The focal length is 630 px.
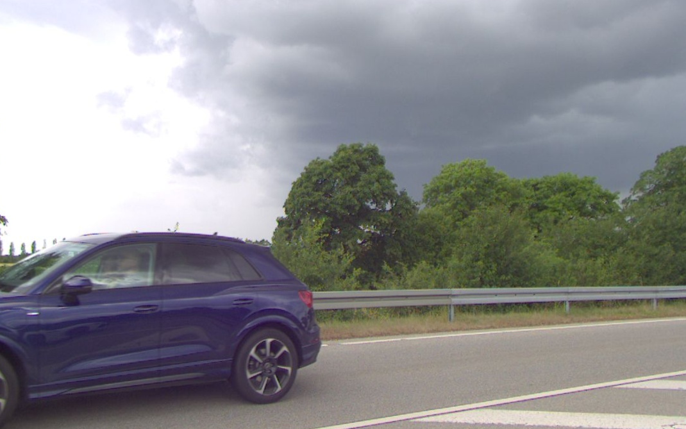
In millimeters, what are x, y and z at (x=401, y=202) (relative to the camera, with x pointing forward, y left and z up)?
(41686, -3589, 713)

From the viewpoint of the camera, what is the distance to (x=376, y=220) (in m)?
45.9

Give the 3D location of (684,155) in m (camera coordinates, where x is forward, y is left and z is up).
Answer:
(71.06, -34.30, 5.65)

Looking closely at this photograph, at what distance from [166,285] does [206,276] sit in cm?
74

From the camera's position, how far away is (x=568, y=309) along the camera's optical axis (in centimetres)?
1539

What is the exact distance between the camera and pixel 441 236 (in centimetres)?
4599

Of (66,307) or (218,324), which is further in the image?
(218,324)

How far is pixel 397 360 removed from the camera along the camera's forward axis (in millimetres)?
8315

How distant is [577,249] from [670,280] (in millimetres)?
3702

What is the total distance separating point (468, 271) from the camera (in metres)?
17.2

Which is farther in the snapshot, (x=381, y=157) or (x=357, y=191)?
(x=381, y=157)

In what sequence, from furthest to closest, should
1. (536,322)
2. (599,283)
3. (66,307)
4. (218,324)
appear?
(599,283)
(536,322)
(218,324)
(66,307)

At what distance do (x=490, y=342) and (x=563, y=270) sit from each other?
1000 centimetres

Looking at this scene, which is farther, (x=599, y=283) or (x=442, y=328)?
(x=599, y=283)

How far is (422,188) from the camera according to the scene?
169ft

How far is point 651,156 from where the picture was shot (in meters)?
76.3

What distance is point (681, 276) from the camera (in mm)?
23538

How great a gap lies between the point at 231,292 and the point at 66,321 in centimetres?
157

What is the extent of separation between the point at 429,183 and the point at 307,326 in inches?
1796

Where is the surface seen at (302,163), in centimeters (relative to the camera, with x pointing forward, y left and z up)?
(4116, 274, 314)

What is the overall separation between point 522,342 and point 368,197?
99.8ft

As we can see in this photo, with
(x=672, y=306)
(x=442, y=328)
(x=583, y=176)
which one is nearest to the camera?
(x=442, y=328)

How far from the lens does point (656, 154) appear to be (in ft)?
241
